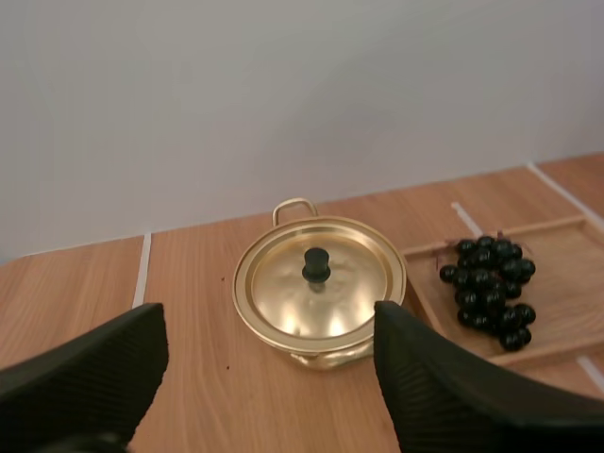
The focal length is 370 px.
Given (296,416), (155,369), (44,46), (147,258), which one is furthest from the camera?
(147,258)

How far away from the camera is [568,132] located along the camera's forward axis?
567 mm

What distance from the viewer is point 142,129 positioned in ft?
1.415

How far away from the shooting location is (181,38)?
1.228 feet

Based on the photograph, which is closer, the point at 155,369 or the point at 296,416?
the point at 155,369

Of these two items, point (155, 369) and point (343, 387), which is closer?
point (155, 369)

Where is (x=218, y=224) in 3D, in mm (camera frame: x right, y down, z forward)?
(-132, -2, 539)

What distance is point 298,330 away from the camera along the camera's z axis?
31.8cm

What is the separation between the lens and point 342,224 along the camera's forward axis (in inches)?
16.14

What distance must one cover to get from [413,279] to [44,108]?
44.5cm

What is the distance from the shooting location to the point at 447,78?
1.526 feet

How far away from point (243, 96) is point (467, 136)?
1.070ft

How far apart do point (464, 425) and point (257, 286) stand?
0.307 meters

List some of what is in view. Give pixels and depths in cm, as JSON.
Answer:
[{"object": "black knob", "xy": [316, 265], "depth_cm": 33.8}]

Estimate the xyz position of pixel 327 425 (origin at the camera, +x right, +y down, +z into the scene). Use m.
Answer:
(0.017, 0.177, 0.323)

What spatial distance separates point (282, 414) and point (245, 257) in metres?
0.155

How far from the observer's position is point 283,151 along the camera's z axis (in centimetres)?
48.9

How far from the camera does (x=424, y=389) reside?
0.078 m
